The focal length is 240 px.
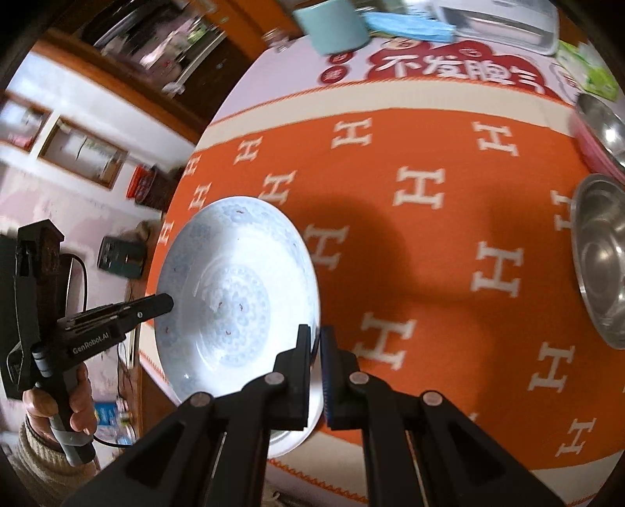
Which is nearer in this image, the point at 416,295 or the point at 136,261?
the point at 416,295

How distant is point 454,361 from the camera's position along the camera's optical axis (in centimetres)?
16.4

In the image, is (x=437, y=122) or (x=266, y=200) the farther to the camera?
(x=266, y=200)

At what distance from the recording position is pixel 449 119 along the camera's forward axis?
204 millimetres

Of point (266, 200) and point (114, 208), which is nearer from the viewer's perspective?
point (266, 200)

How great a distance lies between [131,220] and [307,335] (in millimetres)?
1677

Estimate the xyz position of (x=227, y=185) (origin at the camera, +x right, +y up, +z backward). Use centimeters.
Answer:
(-13.4, 13.0, -34.0)

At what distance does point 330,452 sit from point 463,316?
0.600 ft

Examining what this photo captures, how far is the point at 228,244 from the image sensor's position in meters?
0.194

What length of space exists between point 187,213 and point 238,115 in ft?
0.735

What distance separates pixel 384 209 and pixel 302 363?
6.98 inches

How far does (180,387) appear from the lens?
17.2 cm

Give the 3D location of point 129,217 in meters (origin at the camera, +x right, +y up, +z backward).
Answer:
(-1.216, 0.339, -1.204)

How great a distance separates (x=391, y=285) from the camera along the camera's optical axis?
204 millimetres

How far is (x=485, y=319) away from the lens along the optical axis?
0.521ft

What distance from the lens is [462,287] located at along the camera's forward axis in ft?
0.571

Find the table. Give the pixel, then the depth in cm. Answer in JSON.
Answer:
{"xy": [250, 78], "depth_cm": 43.6}

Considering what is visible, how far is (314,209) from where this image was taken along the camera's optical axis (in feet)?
0.843
